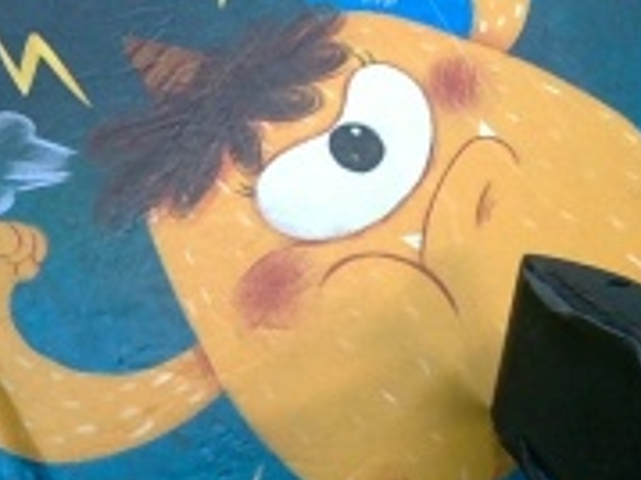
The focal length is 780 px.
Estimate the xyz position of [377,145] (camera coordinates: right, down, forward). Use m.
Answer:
(0.008, -0.014, 0.121)

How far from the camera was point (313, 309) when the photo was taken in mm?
105

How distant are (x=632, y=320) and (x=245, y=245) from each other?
46 mm

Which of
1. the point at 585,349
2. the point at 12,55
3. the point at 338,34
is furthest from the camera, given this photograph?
the point at 338,34

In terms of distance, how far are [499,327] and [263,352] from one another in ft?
0.112

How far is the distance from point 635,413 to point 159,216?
59 mm

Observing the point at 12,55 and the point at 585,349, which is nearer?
the point at 585,349

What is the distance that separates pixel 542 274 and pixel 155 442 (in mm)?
48

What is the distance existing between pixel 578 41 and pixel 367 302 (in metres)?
0.067

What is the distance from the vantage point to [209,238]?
0.104 m

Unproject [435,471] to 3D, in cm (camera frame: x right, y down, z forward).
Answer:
(1.4, 2.9, 10.0)

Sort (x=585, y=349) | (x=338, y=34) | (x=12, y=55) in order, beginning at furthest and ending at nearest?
(x=338, y=34) > (x=12, y=55) > (x=585, y=349)

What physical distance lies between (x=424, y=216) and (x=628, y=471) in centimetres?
4.7

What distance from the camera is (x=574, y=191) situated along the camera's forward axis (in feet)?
0.423

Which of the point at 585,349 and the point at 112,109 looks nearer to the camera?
the point at 585,349

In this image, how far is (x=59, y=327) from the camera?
9.0 centimetres

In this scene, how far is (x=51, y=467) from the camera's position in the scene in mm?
82

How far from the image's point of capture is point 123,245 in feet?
0.324

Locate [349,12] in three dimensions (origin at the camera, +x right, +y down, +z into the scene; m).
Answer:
(0.004, -0.036, 0.133)

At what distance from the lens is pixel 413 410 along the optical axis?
103 millimetres

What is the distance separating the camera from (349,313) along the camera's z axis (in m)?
0.106

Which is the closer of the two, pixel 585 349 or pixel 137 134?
pixel 585 349

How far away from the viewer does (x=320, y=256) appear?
0.109 metres
